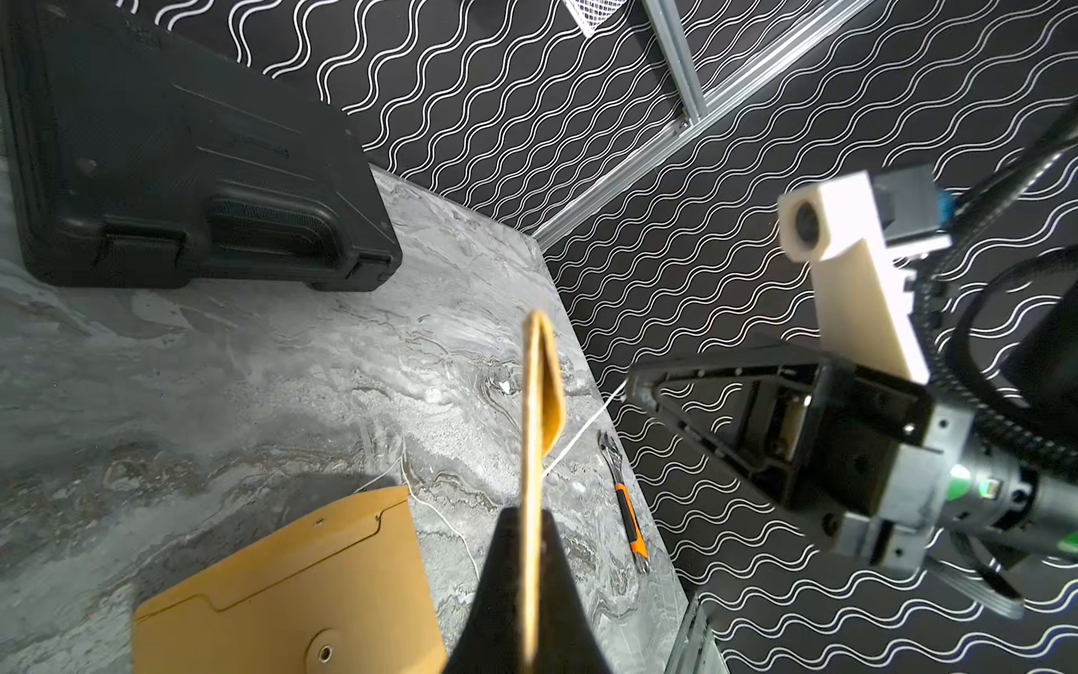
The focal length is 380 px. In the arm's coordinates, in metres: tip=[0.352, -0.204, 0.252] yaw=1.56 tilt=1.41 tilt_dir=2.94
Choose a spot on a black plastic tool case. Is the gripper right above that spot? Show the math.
Black plastic tool case: at (181, 172)
Where the gripper would land: (188, 658)
Error right in the picture ≈ -0.150 m
Error up in the picture ≈ 0.195 m
Picture right, in the arm's axes = (cos(yaw), sin(yaw)) = (cos(1.56), sin(1.56)) = (0.011, 1.000)
Picture up, in the arm's axes = (-sin(yaw), cos(yaw)) = (-1.000, 0.011)
Move = error right × picture right + error up × picture up = -0.150 × (0.011, 1.000) + 0.195 × (-1.000, 0.011) = (-0.197, -0.148) m
Target = tip + move = (0.352, -0.204) + (-0.197, -0.148) = (0.155, -0.352) m
Distance to move = √((-0.197)² + (-0.148)²) = 0.246 m
Lined up (within 0.02 m)? 0.246 ≥ 0.02, so no
